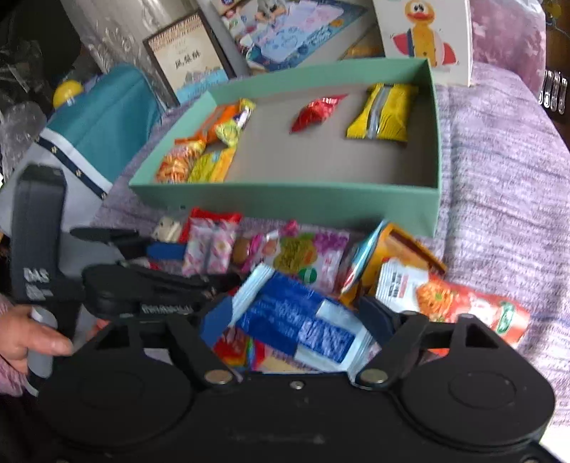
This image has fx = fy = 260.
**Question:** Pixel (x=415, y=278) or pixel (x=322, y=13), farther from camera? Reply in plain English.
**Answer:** Pixel (x=322, y=13), it's more distant.

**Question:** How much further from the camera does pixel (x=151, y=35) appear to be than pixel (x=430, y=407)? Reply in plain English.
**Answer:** Close to 0.386 m.

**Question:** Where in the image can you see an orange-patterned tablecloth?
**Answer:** I can't spot any orange-patterned tablecloth.

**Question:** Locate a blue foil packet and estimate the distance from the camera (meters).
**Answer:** (x=299, y=317), 0.160 m

